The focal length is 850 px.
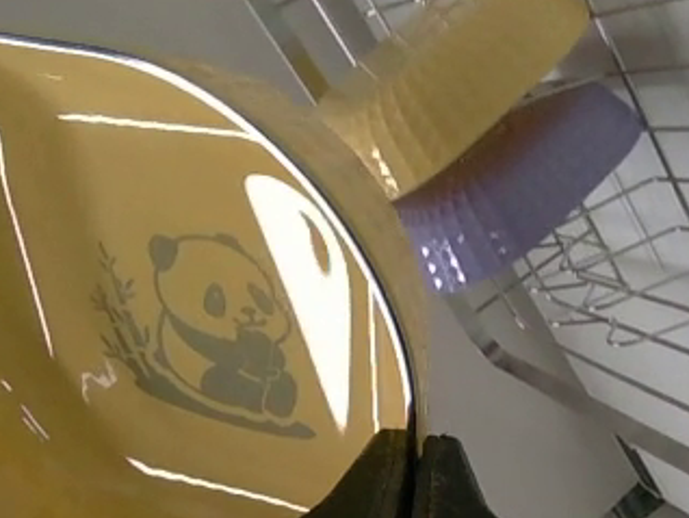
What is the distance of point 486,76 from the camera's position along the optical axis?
360 millimetres

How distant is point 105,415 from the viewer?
21.8 centimetres

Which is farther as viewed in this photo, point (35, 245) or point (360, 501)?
point (35, 245)

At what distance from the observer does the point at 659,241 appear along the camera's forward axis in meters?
0.52

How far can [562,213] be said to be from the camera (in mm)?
382

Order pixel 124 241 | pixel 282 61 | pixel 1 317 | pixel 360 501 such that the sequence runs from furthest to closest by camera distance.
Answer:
pixel 282 61, pixel 1 317, pixel 124 241, pixel 360 501

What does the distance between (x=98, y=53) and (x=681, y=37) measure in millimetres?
306

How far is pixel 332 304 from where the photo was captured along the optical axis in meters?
0.17

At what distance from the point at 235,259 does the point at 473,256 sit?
0.22 meters

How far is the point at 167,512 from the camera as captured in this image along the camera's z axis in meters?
0.21

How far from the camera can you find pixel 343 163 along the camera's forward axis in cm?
14.2

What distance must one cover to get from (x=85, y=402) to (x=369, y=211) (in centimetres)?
11.5

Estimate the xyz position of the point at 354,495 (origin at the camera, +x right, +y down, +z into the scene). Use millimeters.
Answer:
(1, 30, 108)

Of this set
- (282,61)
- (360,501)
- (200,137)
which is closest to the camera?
(360,501)

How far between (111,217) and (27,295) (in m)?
0.04

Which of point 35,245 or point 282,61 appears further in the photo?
point 282,61

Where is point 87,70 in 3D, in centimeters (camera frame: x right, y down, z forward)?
(-4.7, -3.4, 16.9)

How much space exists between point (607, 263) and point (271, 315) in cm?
47.1

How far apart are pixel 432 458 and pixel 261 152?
0.07 m

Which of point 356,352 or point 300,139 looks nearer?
point 300,139

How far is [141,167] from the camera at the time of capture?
7.05 inches

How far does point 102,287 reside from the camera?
201mm

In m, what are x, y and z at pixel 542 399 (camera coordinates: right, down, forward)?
(0.203, 0.144, 0.848)
